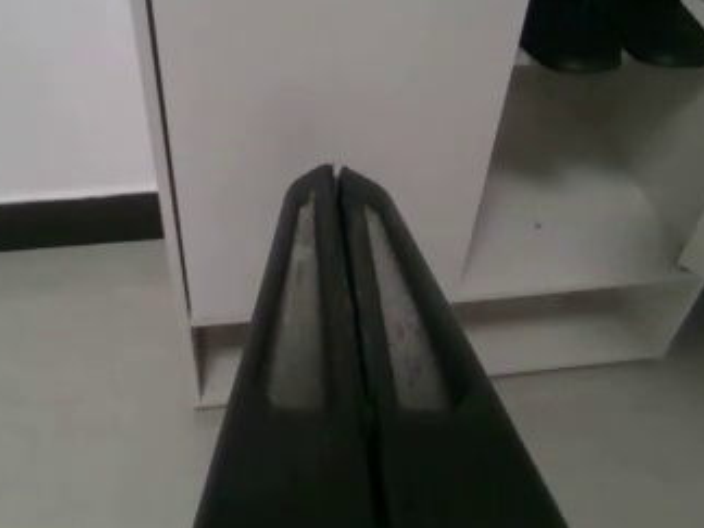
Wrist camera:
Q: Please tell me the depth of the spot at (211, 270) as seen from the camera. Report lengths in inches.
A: 23.2 in
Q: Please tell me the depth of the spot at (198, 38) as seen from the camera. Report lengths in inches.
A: 17.3 in
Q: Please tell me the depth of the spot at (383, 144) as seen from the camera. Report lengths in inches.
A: 21.2 in
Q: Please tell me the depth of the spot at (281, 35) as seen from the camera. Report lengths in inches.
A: 17.9 in
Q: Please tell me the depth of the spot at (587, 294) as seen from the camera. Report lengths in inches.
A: 34.2 in
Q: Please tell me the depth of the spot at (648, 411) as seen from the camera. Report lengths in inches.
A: 31.8 in
